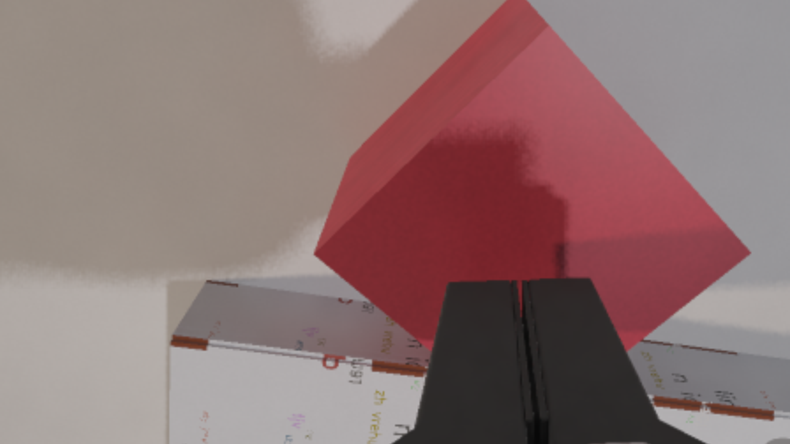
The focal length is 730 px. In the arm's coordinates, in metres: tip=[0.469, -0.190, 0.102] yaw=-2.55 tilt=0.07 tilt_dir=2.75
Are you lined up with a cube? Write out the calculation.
Cube: pixel (521, 191)
Spot straight below the gripper: (513, 294)
Offset right in the image ≈ 0.001 m
Offset up in the image ≈ 0.018 m
Image right, in the arm's axes = (cos(yaw), sin(yaw)) = (cos(-2.55), sin(-2.55)) = (-0.830, -0.558)
Image up, in the arm's axes = (-sin(yaw), cos(yaw)) = (0.558, -0.830)
Move = offset right × image right + offset up × image up = 0.001 × (-0.830, -0.558) + 0.018 × (0.558, -0.830) = (0.009, -0.015) m
Target = tip + move = (0.469, -0.190) + (0.009, -0.015) = (0.478, -0.205) m
Length of the move = √(0.009² + (-0.015)²) = 0.017 m
Lined up (within 0.02 m)? 0.017 < 0.02, so yes
